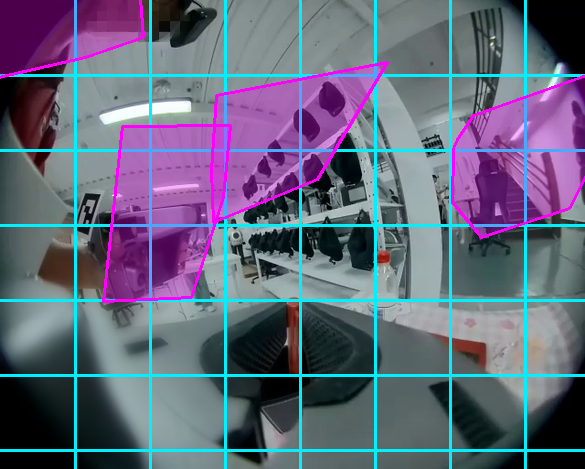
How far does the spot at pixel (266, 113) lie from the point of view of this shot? Approx. 1.82 m.
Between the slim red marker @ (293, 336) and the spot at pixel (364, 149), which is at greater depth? The spot at pixel (364, 149).
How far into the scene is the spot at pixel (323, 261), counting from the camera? Approx. 1.24 m.
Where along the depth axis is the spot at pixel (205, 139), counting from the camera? Approx. 2.09 m.
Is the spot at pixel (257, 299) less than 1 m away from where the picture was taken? No.
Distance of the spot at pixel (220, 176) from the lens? Approx. 3.60 m.
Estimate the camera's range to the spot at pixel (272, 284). Approx. 2.15 m.
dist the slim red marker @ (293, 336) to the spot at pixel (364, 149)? Approx. 0.76 m.
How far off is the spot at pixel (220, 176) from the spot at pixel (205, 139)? Approx. 1.58 m.
